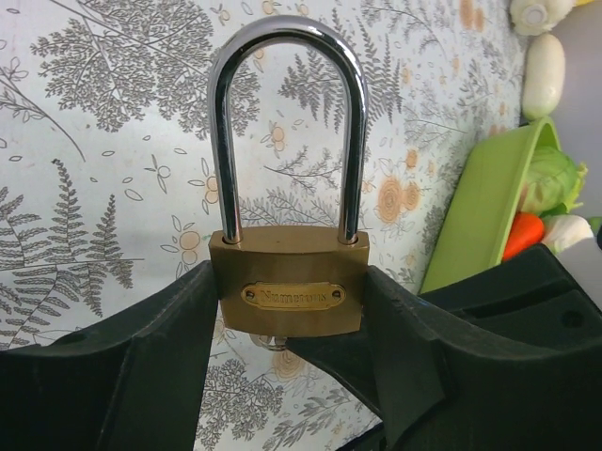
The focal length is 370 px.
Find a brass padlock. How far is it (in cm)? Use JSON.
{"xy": [289, 281], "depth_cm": 13.3}
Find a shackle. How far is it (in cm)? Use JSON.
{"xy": [278, 28], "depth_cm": 9.8}
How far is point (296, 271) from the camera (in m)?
0.131
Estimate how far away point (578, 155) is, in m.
0.580
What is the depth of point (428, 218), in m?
0.417
